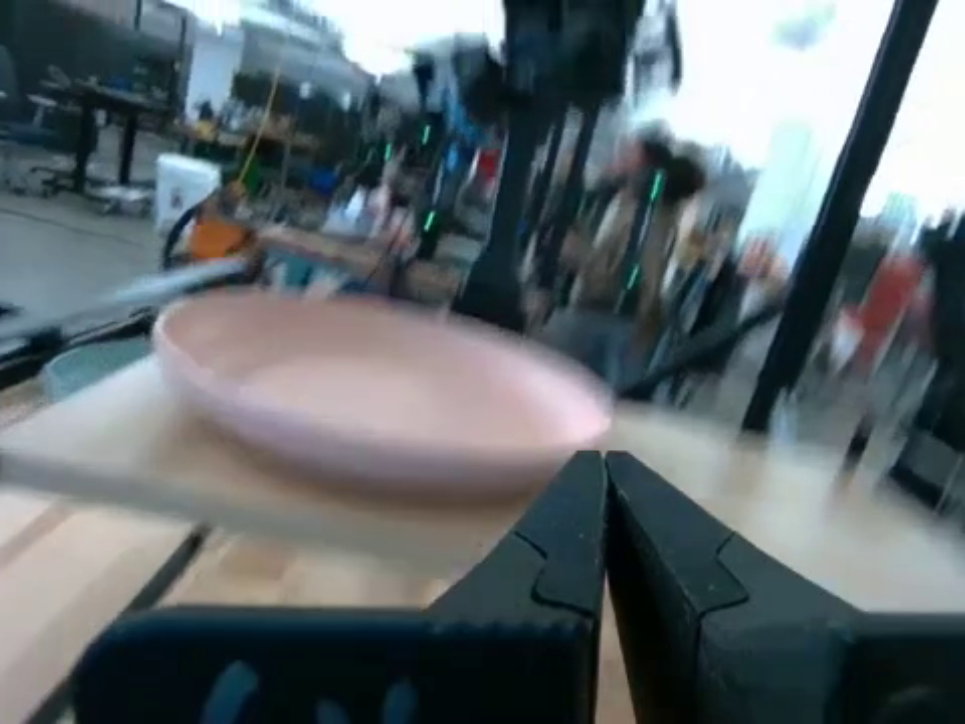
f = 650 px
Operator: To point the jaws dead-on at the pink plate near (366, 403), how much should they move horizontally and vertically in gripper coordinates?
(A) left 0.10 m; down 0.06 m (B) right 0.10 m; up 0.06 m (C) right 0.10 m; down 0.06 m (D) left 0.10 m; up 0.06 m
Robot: (A) left 0.10 m; down 0.06 m
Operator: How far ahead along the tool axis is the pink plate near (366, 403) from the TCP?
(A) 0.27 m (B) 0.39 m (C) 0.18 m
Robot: (C) 0.18 m
